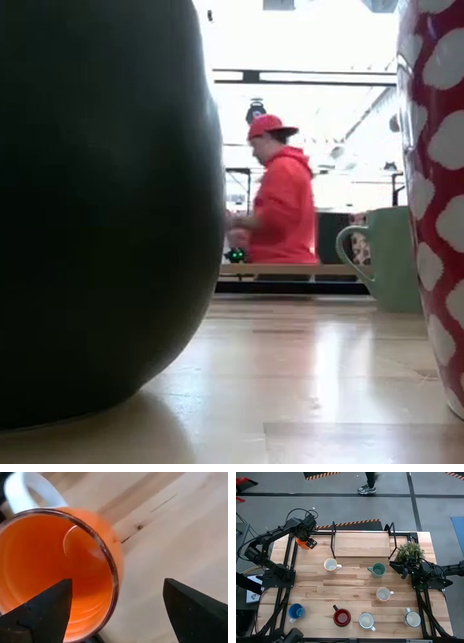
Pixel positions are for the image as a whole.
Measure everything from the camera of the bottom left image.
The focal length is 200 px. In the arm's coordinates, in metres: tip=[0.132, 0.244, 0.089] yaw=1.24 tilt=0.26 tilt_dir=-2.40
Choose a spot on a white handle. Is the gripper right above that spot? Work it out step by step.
White handle: pixel (26, 493)
Going straight down, the gripper lands at: (121, 587)
Gap right in the image ≈ -0.063 m
Gap up in the image ≈ 0.052 m
Image right, in the arm's axes = (cos(yaw), sin(yaw)) = (cos(1.24), sin(1.24)) = (0.325, 0.946)
Image up, in the arm's axes = (-sin(yaw), cos(yaw)) = (-0.946, 0.325)
Move = gap right × image right + gap up × image up = -0.063 × (0.325, 0.946) + 0.052 × (-0.946, 0.325) = (-0.070, -0.043) m
Goal = tip + move = (0.132, 0.244) + (-0.070, -0.043) = (0.062, 0.201) m
Length of the move = √((-0.070)² + (-0.043)²) = 0.082 m
Lined up (within 0.02 m)? 0.082 ≥ 0.02, so no
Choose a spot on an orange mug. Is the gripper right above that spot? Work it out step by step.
Orange mug: pixel (52, 572)
Going straight down, the gripper lands at: (121, 587)
Gap right in the image ≈ -0.077 m
Gap up in the image ≈ -0.019 m, ignoring height (the point only appears above the landing spot because of the viewpoint)
Image right, in the arm's axes = (cos(yaw), sin(yaw)) = (cos(1.24), sin(1.24)) = (0.325, 0.946)
Image up, in the arm's axes = (-sin(yaw), cos(yaw)) = (-0.946, 0.325)
Move = gap right × image right + gap up × image up = -0.077 × (0.325, 0.946) + (-0.019) × (-0.946, 0.325) = (-0.007, -0.079) m
Goal = tip + move = (0.132, 0.244) + (-0.007, -0.079) = (0.125, 0.165) m
Length of the move = √((-0.007)² + (-0.079)²) = 0.079 m
Lined up (within 0.02 m)? 0.079 ≥ 0.02, so no
